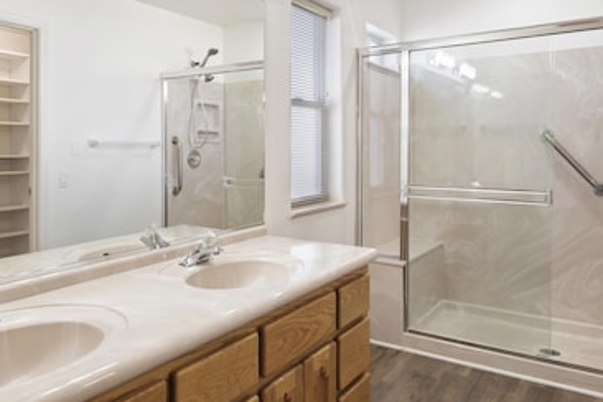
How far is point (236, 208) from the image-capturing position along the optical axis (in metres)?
2.23

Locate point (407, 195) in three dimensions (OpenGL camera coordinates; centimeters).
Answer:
(64, 5, -316)

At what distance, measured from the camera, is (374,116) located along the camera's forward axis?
327cm

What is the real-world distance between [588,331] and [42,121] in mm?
3327

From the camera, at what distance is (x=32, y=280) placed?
1.36 metres

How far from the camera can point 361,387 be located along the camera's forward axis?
198 centimetres

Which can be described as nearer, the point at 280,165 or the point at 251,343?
the point at 251,343

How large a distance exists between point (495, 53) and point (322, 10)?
3.89 feet

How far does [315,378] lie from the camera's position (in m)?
1.65

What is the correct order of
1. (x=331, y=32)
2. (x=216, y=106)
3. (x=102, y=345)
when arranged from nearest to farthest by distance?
(x=102, y=345)
(x=216, y=106)
(x=331, y=32)

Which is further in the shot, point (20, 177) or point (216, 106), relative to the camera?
point (216, 106)

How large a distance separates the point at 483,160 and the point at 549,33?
874mm

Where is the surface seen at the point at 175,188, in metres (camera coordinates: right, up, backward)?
(-0.49, 0.05, -1.91)

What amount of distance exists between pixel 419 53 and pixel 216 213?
1.77 meters

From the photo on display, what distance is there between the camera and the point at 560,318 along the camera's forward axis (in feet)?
11.1

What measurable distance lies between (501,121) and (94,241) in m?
2.64

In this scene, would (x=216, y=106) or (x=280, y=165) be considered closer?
(x=216, y=106)

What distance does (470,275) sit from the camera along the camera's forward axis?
348 centimetres

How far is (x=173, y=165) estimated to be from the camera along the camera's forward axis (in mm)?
1886

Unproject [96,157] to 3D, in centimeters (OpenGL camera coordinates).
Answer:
(-68, 14, -159)

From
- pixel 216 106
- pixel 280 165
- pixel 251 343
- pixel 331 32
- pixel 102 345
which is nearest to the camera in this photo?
pixel 102 345

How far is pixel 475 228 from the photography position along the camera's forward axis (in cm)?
343

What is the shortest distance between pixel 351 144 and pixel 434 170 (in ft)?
1.99
